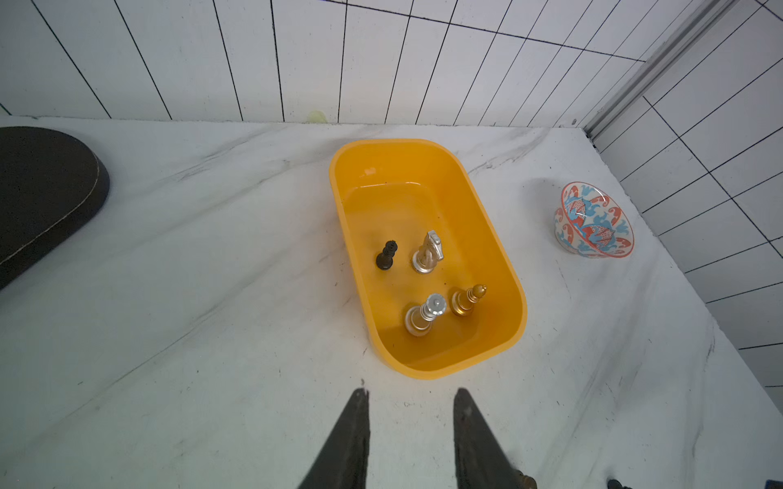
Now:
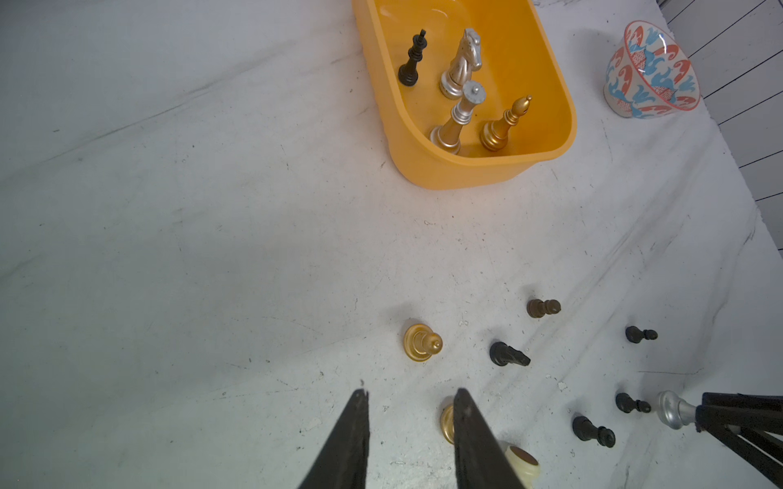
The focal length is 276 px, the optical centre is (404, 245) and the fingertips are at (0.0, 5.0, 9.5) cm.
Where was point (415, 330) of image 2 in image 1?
out of view
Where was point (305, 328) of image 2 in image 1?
out of view
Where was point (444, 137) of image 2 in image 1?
[416, 321]
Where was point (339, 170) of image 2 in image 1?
[326, 366]
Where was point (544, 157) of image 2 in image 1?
[502, 348]
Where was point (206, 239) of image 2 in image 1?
[204, 469]
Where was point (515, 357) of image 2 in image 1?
out of view
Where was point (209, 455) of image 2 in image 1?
out of view
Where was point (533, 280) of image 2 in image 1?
[510, 446]
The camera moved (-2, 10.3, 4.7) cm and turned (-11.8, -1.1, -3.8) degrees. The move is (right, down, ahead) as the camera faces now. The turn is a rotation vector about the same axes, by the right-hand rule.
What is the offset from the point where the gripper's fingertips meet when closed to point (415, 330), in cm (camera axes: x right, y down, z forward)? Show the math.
In image 1: out of view, so can't triangulate
Depth: about 20.1 cm
Right of the camera: about 0.8 cm
Down from the camera: about 5.8 cm
Offset = (right, down, depth) - fingertips = (0.8, 5.8, 20.1) - (0.0, 5.0, 9.5) = (0.8, 0.8, 10.6) cm
Between the fingers? no
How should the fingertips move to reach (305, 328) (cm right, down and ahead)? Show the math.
In image 1: out of view, so can't triangulate
Depth: about 18.9 cm
Right of the camera: about -6.8 cm
Down from the camera: about 5.4 cm
Offset = (right, down, depth) - fingertips = (-6.8, 5.4, 18.9) - (0.0, 5.0, 9.5) = (-6.8, 0.4, 9.4) cm
Between the fingers? no
